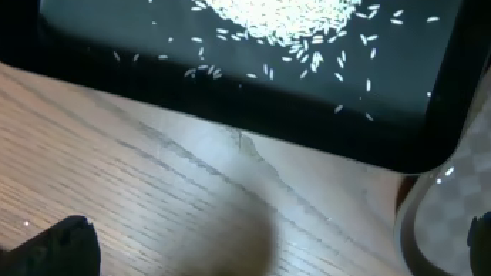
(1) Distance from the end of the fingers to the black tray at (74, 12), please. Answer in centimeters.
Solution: ~24.1 cm
